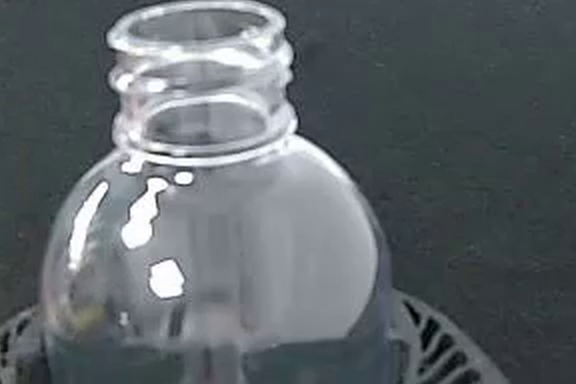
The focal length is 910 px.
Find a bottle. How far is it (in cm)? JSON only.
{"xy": [215, 281], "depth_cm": 10.2}
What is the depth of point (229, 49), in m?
0.102
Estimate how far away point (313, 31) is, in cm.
40.2
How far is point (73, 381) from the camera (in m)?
0.109
